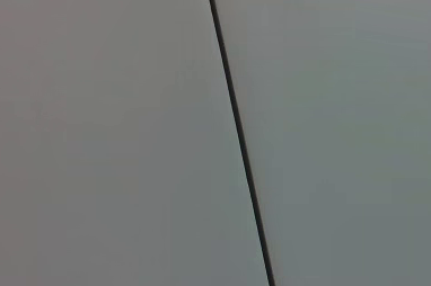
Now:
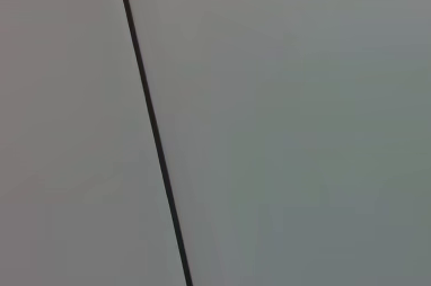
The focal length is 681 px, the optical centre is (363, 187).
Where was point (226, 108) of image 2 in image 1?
[304, 98]
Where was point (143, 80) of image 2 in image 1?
[226, 70]
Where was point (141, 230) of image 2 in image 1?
[223, 215]
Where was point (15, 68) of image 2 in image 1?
[105, 56]
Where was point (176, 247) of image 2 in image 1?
[256, 233]
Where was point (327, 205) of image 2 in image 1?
[403, 195]
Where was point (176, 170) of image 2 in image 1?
[257, 158]
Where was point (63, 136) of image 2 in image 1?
[151, 123]
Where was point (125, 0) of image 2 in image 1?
out of view
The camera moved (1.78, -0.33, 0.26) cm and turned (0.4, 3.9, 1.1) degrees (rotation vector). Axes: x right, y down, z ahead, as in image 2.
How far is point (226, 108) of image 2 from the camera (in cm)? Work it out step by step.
In image 1: (304, 98)
Lens distortion: small
Corrected for the turn = (304, 98) rotated by (-0.4, -3.9, -1.1) degrees = (255, 104)
Disparity in x = 255 − 226 = 29 px
Pixels from centre = 255 − 363 = -108 px
Depth = (focal length × move right − pixels from centre × move ahead) / disparity = (681 × 1.78 − (-108) × 0.26) / 29 = (1212.18 − (-28.08)) / 29 = 1240.26 / 29 = 42.8 cm
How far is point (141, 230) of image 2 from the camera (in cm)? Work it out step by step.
In image 1: (223, 215)
Lens distortion: small
Corrected for the turn = (223, 215) rotated by (-0.4, -3.9, -1.1) degrees = (174, 223)
Disparity in x = 174 − 141 = 33 px
Pixels from centre = 174 − 363 = -189 px
Depth = (focal length × move right − pixels from centre × move ahead) / disparity = (681 × 1.78 − (-189) × 0.26) / 33 = (1212.18 − (-49.14)) / 33 = 1261.32 / 33 = 38.2 cm
